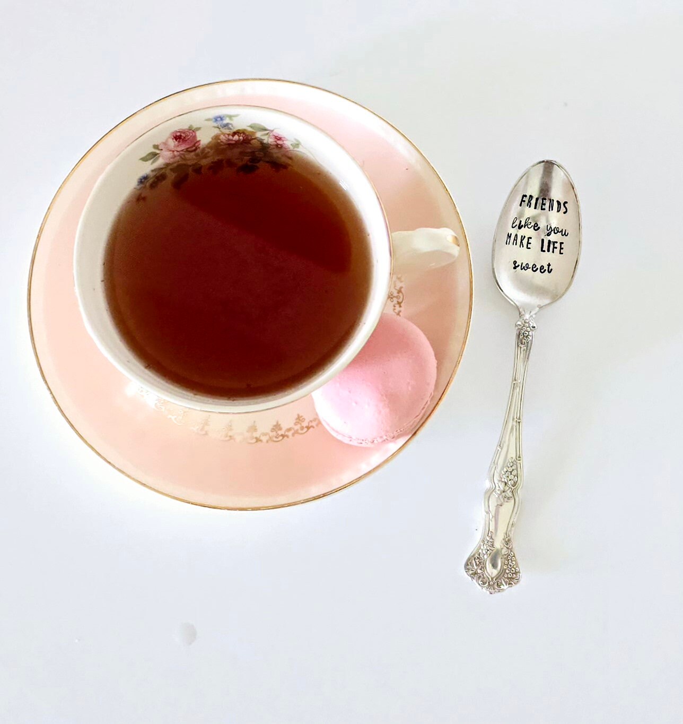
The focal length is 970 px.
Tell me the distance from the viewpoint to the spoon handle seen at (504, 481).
0.334m.
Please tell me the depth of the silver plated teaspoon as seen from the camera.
0.334m.
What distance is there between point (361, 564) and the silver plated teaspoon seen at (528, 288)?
0.112m.
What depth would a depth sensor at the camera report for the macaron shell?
0.307m.
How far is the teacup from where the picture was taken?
0.295m.
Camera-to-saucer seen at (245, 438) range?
0.322m.
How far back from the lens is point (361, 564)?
0.338m.
